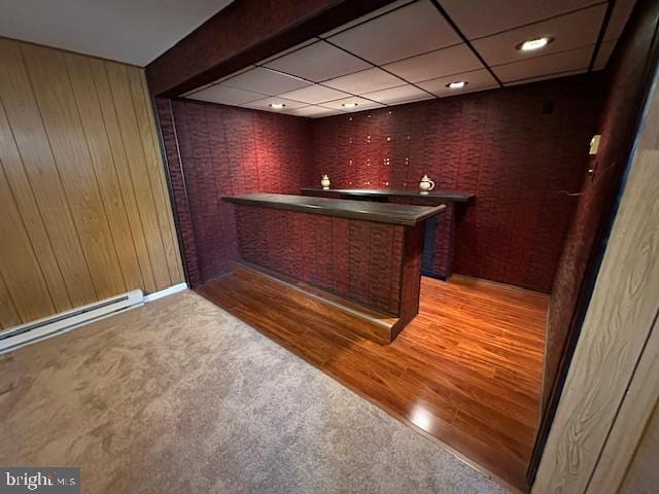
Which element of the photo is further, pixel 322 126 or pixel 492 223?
pixel 322 126

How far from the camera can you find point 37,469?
1273mm

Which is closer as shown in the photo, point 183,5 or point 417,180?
point 183,5

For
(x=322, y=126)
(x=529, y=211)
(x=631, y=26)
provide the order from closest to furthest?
(x=631, y=26) < (x=529, y=211) < (x=322, y=126)

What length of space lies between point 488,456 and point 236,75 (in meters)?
3.13

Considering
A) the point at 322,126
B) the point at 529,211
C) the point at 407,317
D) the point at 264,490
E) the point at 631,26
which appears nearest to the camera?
the point at 264,490

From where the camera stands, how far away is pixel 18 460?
4.30ft

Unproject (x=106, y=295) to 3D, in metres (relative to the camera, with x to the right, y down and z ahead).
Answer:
(-2.24, 0.49, 2.62)

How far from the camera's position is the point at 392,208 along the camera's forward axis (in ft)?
6.89

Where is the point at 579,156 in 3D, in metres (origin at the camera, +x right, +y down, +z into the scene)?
(2.37, -0.86, 2.47)

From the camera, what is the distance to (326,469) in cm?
124

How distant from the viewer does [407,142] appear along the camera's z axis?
11.5ft

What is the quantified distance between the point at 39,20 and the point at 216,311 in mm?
2432

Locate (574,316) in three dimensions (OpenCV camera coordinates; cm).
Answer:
(94, 27, 100)

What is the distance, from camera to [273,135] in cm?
397

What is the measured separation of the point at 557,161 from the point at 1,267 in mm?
4997

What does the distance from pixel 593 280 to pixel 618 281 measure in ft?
0.21

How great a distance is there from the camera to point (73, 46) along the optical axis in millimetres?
2031

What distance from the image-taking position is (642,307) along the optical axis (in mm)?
759

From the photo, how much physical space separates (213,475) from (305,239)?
1.83 meters

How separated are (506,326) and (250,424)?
2212mm

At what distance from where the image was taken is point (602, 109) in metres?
2.05
